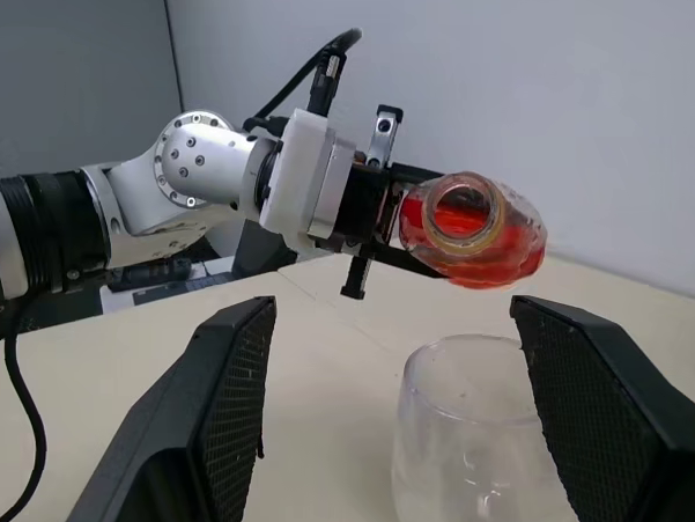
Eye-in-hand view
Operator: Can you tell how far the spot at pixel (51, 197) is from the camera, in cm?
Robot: 23.1 cm.
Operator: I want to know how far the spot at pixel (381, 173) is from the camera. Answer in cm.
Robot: 22.2 cm.
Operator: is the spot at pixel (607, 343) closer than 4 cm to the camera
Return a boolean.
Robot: False
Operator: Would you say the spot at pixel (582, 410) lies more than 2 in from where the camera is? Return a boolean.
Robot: True
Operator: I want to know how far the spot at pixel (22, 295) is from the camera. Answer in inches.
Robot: 9.0 in.
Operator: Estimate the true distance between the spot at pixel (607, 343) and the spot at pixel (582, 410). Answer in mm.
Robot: 12 mm.
